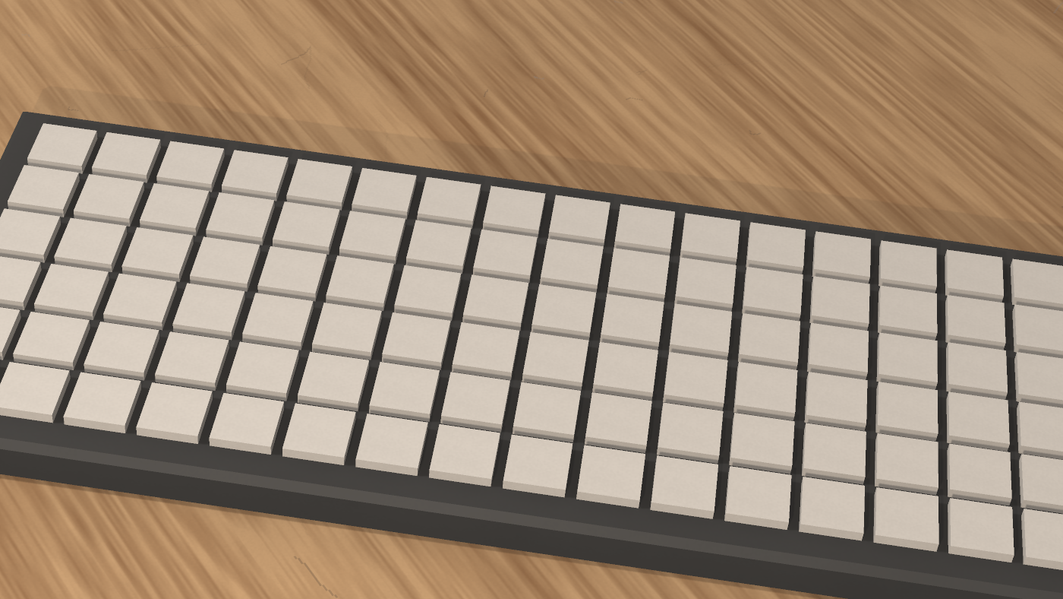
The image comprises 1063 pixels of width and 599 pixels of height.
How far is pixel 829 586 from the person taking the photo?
0.549 metres

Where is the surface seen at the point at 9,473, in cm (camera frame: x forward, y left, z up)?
(56.0, 13.5, -4.5)

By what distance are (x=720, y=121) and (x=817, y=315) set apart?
0.106 meters

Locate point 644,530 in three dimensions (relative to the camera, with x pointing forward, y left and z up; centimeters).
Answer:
(54.8, -2.8, -5.8)

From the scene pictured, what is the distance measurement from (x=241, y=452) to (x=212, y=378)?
0.025m

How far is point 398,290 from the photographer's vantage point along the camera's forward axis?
0.598 m

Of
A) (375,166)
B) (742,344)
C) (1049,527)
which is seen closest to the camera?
(1049,527)

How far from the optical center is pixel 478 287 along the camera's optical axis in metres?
0.601

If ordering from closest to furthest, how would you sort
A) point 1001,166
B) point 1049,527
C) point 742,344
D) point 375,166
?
point 1049,527
point 742,344
point 375,166
point 1001,166

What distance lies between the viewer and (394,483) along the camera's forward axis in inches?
21.76

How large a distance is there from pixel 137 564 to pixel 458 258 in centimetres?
12.8

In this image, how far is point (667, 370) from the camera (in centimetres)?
58.4

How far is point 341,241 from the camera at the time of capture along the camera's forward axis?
2.018 ft

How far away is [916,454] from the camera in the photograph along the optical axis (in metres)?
0.568

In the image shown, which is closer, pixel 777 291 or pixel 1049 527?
pixel 1049 527

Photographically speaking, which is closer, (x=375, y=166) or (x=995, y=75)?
(x=375, y=166)

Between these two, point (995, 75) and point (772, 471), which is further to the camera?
point (995, 75)

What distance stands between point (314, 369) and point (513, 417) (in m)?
0.054

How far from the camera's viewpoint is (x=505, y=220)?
62.2 centimetres

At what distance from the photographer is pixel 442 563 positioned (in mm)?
553

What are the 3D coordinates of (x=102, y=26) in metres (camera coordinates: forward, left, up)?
(0.699, 0.138, 0.088)

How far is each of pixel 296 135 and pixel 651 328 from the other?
14.1 cm

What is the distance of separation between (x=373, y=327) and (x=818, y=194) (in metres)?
0.157
